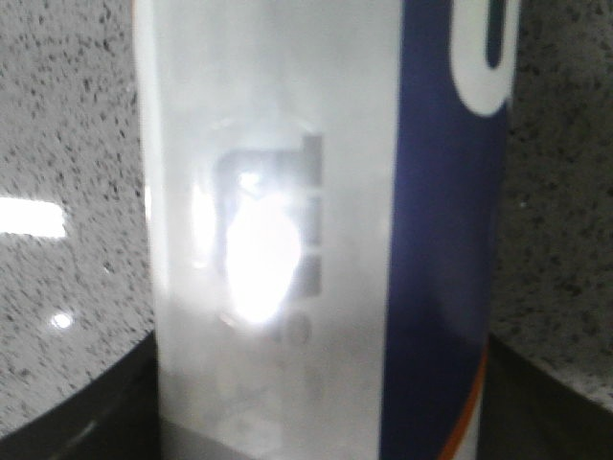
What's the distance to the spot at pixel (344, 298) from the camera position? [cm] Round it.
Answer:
6 cm
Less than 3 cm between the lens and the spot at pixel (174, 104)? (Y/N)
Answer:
N
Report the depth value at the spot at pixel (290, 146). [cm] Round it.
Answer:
6 cm
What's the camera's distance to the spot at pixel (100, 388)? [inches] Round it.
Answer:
3 in
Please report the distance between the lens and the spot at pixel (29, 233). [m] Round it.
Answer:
0.18 m
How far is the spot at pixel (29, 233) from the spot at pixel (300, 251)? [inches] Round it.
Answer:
6 in
